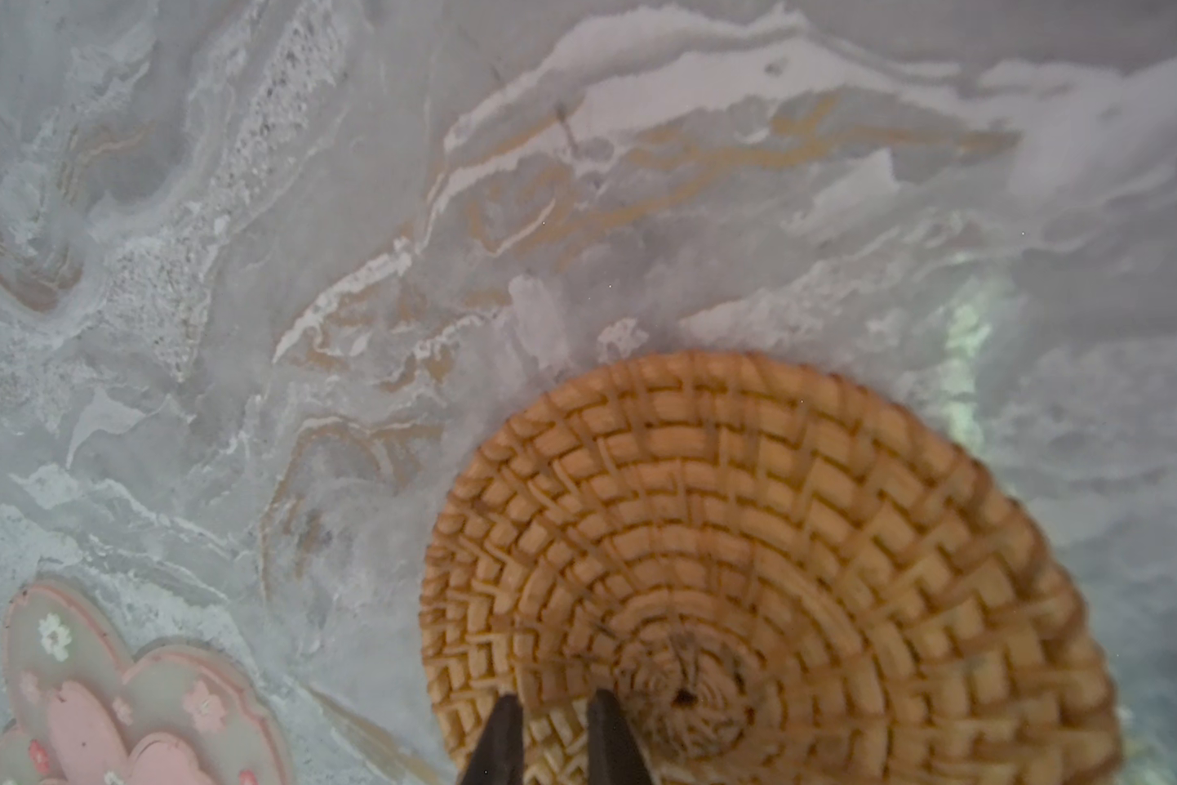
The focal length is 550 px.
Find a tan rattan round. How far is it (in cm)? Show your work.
Position in the image: (719, 539)
Edges: (423, 632), (1087, 632)
Apparent span = 1087 − 423 = 664 px
True span ≈ 10.3 cm
Distance from the camera = focal length × true span / apparent span = 550 × 10.3 / 664 = 8.5 cm
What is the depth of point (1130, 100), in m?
0.066
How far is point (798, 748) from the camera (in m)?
0.083
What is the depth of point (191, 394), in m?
0.132
